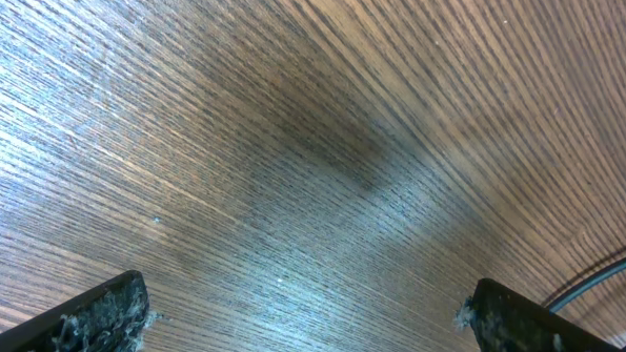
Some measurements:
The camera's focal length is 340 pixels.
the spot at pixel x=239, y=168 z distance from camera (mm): 100
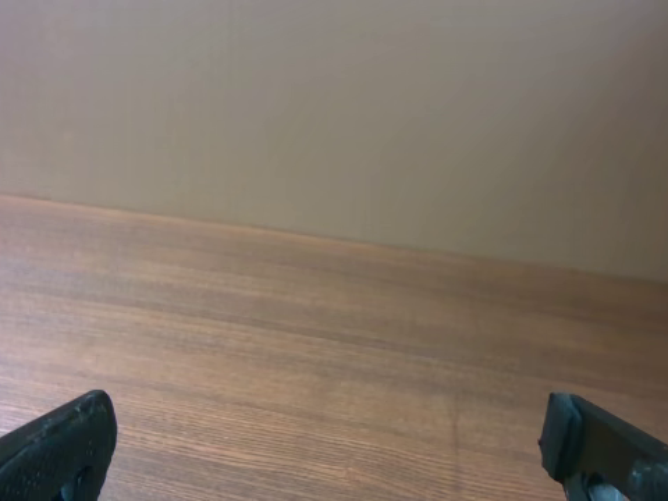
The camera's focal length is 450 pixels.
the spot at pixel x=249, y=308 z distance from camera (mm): 461
